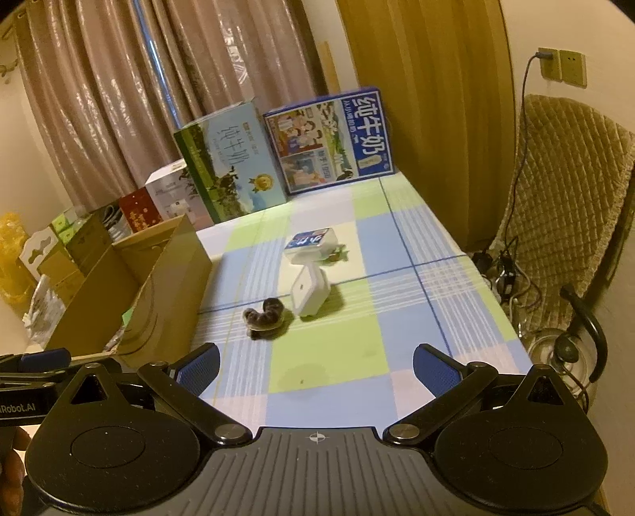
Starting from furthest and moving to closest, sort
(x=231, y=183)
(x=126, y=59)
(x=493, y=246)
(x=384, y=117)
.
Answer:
(x=126, y=59), (x=493, y=246), (x=231, y=183), (x=384, y=117)

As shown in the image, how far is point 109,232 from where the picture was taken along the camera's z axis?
53.42 inches

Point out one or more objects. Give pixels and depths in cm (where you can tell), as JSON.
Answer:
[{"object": "dark velvet scrunchie", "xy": [266, 317], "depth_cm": 40.2}, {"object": "open cardboard box", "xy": [158, 278], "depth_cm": 39.3}, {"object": "quilted cover", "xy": [567, 198]}, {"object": "blue label", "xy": [312, 243], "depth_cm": 48.9}]

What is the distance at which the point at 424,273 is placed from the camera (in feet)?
1.416

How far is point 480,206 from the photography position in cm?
89.9

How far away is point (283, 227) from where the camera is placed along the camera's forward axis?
2.121ft

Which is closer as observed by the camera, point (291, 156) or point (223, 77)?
point (291, 156)

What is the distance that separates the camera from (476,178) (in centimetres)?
83.4

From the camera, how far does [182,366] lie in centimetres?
9.2

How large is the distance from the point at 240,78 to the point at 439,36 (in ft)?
3.463

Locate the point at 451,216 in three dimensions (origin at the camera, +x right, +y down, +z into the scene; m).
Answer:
(0.456, -0.198, 0.917)

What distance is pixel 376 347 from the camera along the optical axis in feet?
1.176

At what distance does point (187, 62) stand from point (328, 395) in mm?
1667

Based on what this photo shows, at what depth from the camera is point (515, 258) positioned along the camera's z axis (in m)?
0.736

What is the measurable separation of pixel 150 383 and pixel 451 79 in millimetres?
915

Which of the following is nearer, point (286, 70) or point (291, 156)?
point (291, 156)

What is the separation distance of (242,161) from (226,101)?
100.2 centimetres

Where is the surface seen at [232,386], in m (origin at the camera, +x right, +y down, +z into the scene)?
(-0.110, 0.146, 0.364)
